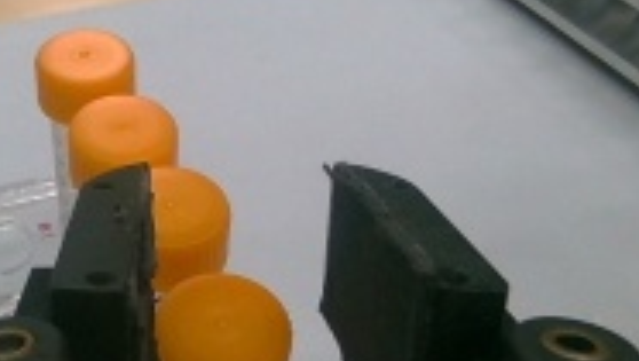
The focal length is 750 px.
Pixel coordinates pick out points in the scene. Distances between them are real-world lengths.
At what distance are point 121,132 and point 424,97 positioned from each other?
247 millimetres

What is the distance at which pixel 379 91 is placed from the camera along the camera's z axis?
0.364m

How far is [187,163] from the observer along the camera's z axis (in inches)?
12.08

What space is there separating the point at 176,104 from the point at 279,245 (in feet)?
0.298

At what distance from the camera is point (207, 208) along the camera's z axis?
0.408 feet

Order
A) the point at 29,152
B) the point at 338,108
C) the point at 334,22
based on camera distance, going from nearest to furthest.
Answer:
the point at 29,152, the point at 338,108, the point at 334,22

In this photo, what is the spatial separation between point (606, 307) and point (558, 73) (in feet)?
0.475

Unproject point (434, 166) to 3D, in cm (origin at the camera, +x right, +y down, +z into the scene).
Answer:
(4.6, -0.5, 33.1)

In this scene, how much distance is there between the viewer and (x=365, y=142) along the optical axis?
0.335 meters

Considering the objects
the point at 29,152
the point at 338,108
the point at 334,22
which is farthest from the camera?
the point at 334,22

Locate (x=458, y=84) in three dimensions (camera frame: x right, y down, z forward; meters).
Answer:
(0.063, -0.045, 0.376)

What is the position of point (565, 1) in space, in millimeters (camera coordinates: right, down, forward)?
(120, -90, 413)

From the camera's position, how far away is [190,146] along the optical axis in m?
0.315

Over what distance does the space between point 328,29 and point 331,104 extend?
0.204 ft

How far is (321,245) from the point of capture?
287mm

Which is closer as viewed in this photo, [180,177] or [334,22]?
[180,177]

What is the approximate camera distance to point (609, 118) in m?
0.374

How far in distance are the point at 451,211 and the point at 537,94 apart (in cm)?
9.9

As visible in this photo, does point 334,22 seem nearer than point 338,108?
No

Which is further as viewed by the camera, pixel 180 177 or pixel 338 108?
pixel 338 108

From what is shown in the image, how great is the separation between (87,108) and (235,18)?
10.37 inches

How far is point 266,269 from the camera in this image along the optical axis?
273 mm

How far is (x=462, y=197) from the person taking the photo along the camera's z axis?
1.048 feet
